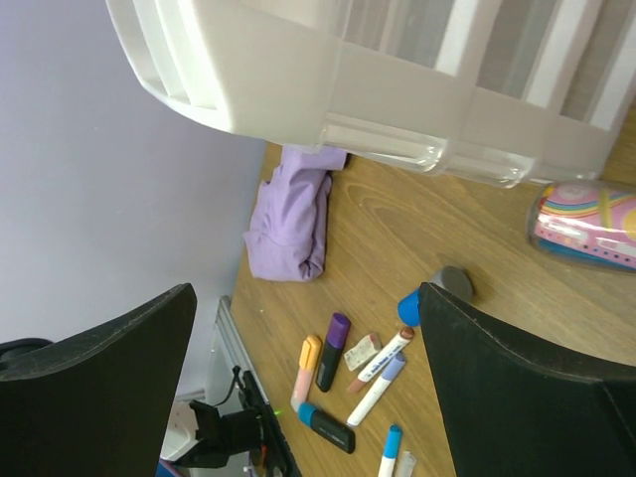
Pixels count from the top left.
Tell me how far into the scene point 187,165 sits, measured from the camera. 26.1 in
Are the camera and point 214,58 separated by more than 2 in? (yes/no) yes
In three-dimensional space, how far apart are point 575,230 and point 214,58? 7.7 in
